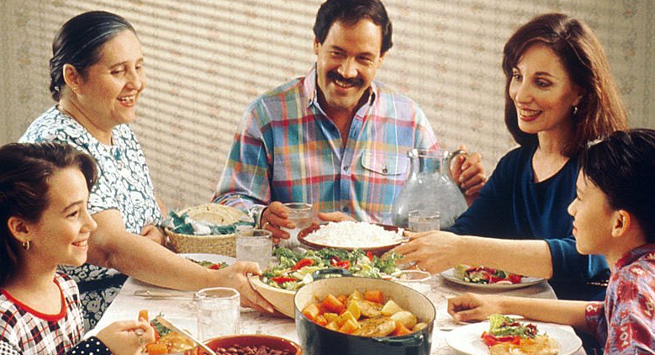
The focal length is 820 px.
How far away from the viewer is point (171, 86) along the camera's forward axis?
399 centimetres

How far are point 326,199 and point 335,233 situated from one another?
0.86 metres

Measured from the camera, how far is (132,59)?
2.41 meters

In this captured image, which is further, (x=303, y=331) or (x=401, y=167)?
(x=401, y=167)

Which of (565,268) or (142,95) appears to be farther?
(142,95)

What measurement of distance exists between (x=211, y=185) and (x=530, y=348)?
2785mm

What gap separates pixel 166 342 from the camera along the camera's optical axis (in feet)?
4.79

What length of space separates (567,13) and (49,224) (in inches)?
113

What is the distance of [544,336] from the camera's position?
150 cm

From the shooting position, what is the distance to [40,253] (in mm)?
1548

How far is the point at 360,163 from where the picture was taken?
115 inches

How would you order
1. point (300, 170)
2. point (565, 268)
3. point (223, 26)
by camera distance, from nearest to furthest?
point (565, 268)
point (300, 170)
point (223, 26)

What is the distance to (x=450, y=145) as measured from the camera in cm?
392

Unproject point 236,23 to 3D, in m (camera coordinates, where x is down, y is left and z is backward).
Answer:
(-0.73, 0.43, -3.93)

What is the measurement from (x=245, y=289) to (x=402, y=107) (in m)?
1.49

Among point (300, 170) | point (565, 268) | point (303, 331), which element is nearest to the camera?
point (303, 331)

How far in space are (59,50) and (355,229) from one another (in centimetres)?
101

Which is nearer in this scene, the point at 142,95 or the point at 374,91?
the point at 374,91

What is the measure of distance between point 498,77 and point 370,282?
8.32 ft

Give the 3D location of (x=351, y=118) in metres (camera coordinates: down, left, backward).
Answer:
(-0.21, -0.09, -2.94)

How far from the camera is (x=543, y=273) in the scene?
1.86 m

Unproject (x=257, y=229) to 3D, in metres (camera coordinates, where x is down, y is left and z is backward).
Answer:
(0.13, 0.18, -2.06)

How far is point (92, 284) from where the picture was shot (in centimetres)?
223
